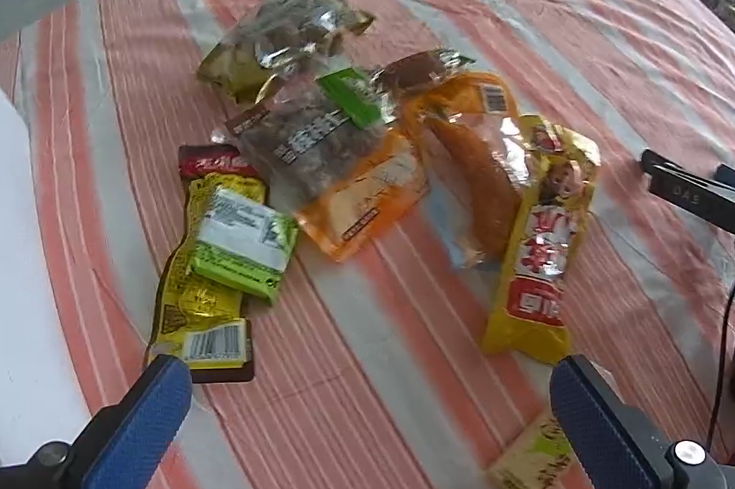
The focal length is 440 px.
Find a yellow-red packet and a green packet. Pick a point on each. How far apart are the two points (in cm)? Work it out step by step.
Yellow-red packet: pixel (523, 322), depth ≈ 22.4 cm
Green packet: pixel (244, 247), depth ≈ 23.8 cm
Gap in the image plane ≈ 15.7 cm
Depth gap = 23.8 − 22.4 = 1.4 cm
Straight-line distance = √(gap in the image plane² + depth gap²) = √(15.7² + 1.4²) = 15.8 cm
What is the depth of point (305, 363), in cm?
23.2
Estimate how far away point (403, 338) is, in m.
0.241
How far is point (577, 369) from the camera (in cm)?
9.4
